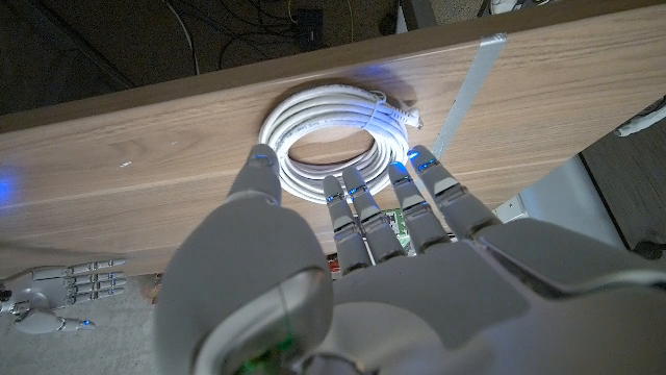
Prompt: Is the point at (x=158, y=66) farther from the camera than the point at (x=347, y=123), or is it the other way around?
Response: the point at (x=158, y=66)

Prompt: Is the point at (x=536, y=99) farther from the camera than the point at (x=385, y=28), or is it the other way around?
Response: the point at (x=385, y=28)

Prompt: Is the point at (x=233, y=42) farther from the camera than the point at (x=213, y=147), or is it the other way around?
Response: the point at (x=233, y=42)

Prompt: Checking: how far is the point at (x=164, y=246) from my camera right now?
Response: 59.2 cm

